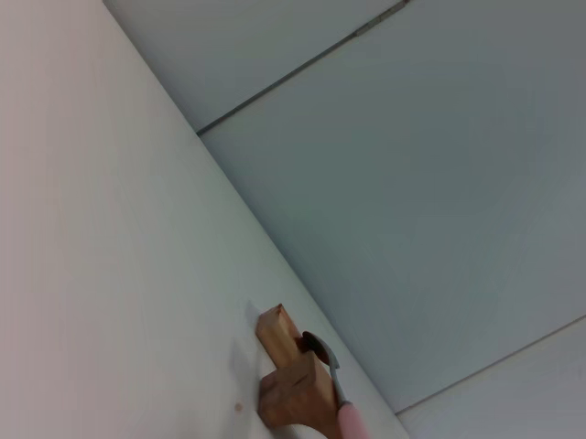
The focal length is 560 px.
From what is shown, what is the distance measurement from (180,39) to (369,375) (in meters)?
0.400

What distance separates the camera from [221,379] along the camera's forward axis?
0.727 ft

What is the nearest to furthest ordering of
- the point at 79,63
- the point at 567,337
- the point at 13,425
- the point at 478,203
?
the point at 13,425
the point at 79,63
the point at 478,203
the point at 567,337

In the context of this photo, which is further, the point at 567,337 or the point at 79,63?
the point at 567,337

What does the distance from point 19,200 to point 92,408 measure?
6.4cm

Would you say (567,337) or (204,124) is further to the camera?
(567,337)

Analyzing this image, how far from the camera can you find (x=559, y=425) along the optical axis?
2.263 feet

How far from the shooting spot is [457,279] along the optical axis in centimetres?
57.8

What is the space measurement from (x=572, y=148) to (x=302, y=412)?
0.426 meters

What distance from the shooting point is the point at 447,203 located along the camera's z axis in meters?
0.542

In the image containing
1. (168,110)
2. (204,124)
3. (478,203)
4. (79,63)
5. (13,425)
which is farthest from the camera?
(478,203)

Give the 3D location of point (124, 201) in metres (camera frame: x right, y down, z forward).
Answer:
(-0.068, -0.009, 0.235)

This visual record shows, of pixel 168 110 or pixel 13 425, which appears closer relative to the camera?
pixel 13 425

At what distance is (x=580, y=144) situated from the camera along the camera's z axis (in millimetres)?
530

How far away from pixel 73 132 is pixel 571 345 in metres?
0.600

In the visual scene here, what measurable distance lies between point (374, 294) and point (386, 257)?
4.5cm

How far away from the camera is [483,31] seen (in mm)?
481

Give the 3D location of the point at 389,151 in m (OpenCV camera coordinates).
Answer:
(0.095, -0.065, 0.515)

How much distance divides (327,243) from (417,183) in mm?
103

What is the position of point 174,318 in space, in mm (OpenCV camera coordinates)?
(-43, 37, 213)

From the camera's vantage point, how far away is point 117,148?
26.5 cm

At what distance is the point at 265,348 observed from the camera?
298mm

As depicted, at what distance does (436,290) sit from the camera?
22.88 inches
